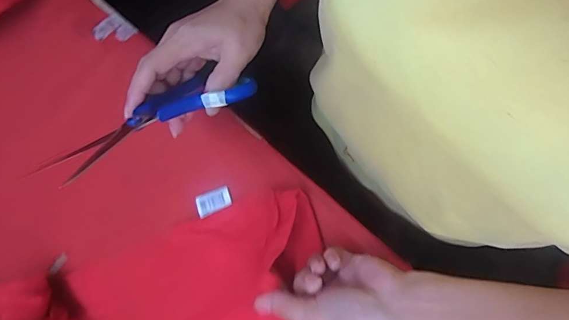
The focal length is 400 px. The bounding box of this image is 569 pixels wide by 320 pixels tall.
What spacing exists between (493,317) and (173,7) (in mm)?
1156

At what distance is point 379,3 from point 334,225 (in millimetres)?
236

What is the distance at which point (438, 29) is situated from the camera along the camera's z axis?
7.28 inches

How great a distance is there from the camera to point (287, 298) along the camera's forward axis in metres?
0.331

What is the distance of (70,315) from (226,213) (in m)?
0.168

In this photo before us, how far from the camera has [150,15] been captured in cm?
113.1

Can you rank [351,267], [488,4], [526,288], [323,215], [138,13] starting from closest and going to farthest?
[488,4] < [526,288] < [351,267] < [323,215] < [138,13]

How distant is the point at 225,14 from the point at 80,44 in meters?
0.225

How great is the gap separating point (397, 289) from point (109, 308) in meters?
0.272

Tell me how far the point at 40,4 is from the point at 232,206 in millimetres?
328

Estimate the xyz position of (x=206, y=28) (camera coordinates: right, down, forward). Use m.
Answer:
(-0.062, -0.108, 0.322)

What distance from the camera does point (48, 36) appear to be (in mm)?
464

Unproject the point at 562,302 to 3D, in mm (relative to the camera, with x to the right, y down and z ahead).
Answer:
(183, 94, 254)

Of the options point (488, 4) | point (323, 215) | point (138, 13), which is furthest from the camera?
point (138, 13)

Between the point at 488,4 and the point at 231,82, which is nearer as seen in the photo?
the point at 488,4

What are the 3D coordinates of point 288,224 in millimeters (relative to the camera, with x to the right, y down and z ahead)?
(6, 57, 369)

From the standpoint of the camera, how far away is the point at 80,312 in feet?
1.329

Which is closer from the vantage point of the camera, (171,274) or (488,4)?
(488,4)

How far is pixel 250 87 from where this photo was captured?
0.322 metres

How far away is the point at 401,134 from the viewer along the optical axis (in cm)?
24.9

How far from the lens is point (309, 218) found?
38.2 cm

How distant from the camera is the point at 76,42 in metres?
0.468

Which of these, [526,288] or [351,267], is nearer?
[526,288]
